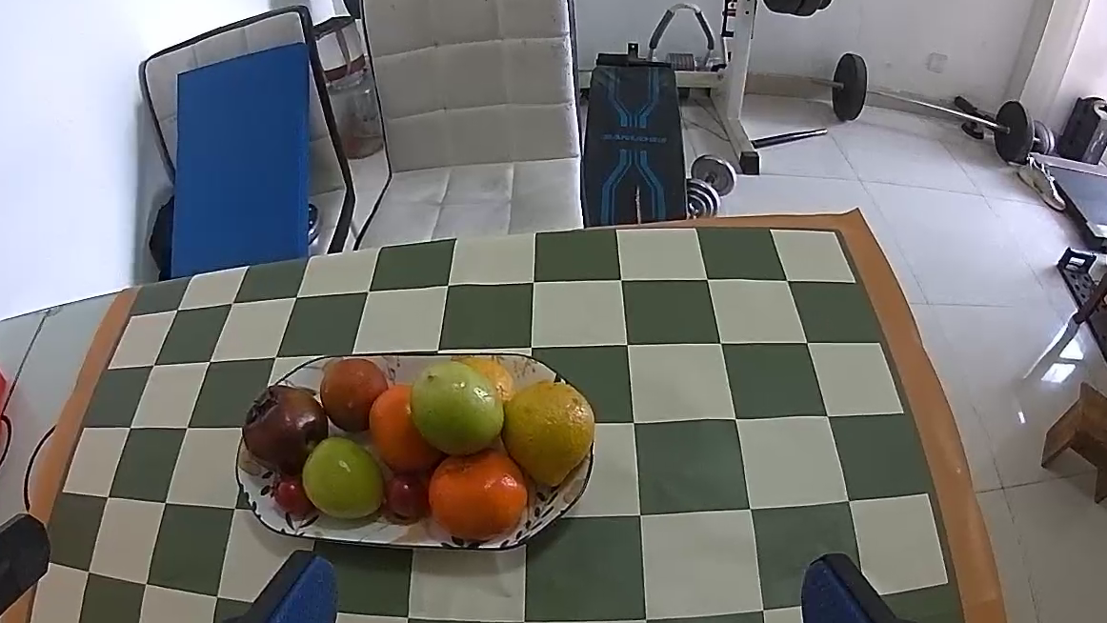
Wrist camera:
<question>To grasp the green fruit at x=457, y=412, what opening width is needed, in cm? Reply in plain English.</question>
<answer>The true width of the green fruit at x=457, y=412 is 5.7 cm.</answer>
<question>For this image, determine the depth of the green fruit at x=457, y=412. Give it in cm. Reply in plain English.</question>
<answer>The camera is separated from the green fruit at x=457, y=412 by 33.5 cm.</answer>
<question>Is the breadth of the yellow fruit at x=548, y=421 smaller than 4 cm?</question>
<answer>no</answer>
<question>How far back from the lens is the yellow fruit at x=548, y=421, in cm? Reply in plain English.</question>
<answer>Relative to the camera, the yellow fruit at x=548, y=421 sits at a depth of 35.6 cm.</answer>
